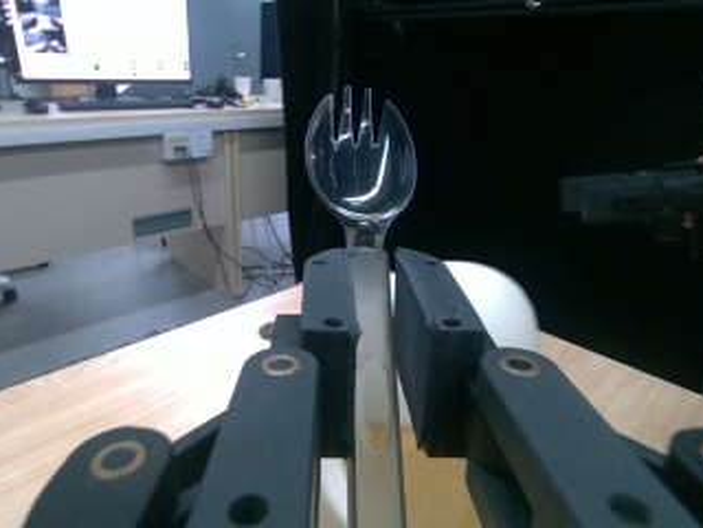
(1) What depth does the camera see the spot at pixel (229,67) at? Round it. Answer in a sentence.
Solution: Its depth is about 3.8 m.
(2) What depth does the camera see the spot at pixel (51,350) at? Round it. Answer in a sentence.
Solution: Its depth is about 1.5 m.
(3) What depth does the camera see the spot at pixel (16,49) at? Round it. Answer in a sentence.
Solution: Its depth is about 1.4 m.
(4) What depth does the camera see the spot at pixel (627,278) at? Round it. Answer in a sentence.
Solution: Its depth is about 1.1 m.
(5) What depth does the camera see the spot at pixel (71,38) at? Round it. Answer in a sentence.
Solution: Its depth is about 1.5 m.
